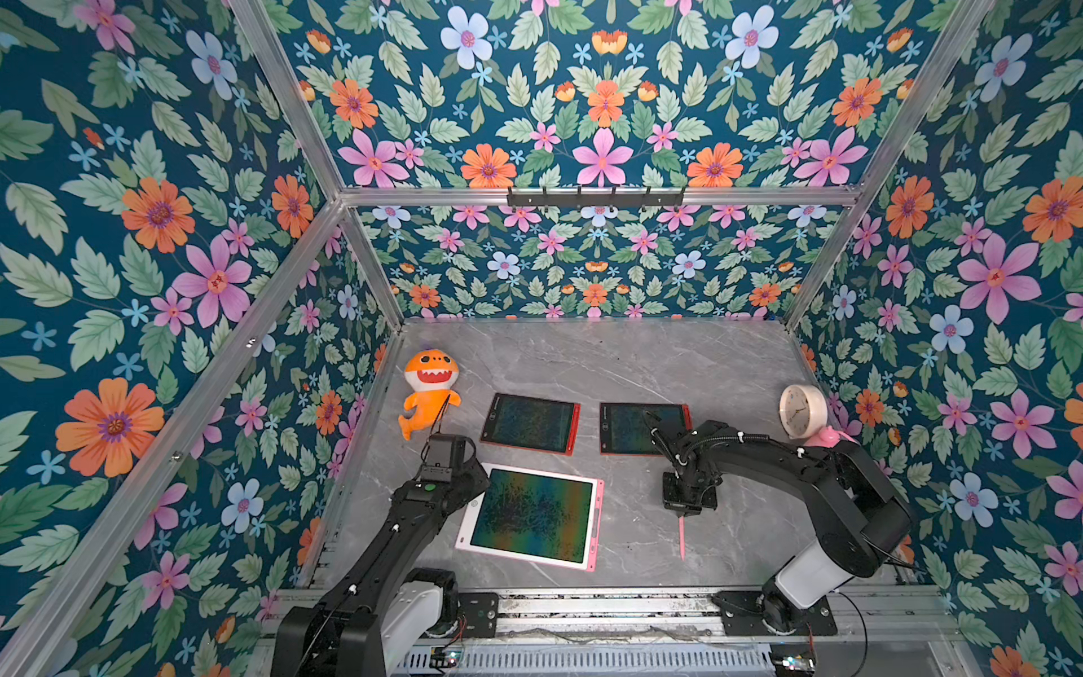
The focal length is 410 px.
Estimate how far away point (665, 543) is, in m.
0.839
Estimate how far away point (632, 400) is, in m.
1.056
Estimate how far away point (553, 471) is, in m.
0.939
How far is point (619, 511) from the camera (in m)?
0.877
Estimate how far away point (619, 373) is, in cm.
111.0
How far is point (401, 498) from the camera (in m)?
0.599
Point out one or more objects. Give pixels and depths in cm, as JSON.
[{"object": "aluminium front rail", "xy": [524, 614], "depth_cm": 76.7}]
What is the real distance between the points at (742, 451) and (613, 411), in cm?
44.9
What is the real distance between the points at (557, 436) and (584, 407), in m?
0.106
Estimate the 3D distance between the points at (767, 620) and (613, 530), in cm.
30.7
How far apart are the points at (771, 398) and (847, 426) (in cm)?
19.3
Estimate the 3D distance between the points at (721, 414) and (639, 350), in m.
0.276
